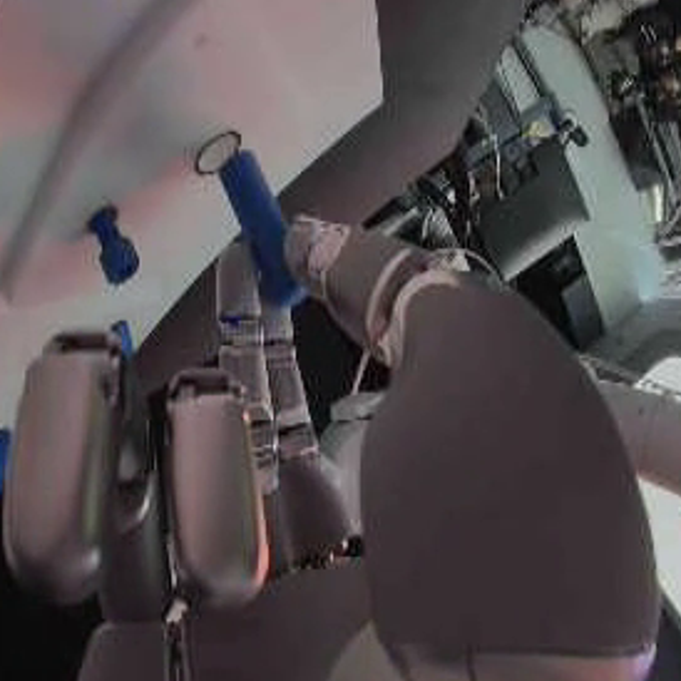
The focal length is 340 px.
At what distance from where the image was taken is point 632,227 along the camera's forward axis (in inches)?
83.68

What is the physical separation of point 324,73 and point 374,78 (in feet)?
0.155

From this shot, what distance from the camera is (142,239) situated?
0.138m

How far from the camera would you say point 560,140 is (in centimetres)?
115.5

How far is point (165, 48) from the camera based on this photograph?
73mm

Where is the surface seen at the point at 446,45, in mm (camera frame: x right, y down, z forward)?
(69, -159, 186)

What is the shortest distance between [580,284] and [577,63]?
5.040 ft

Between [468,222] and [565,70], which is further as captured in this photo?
[565,70]

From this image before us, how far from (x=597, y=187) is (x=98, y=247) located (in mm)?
3125

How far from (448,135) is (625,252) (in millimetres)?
2929

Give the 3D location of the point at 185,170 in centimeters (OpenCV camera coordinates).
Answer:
(-6.4, -5.7, 12.3)

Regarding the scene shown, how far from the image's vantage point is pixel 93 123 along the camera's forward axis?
0.235 ft

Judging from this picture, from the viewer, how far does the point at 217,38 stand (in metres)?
0.084

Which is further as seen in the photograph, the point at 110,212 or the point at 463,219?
the point at 463,219

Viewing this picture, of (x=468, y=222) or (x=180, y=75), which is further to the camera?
(x=468, y=222)

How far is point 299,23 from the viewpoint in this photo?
102 mm

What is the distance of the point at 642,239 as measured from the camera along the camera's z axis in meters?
2.119

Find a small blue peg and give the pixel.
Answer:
(252, 224)
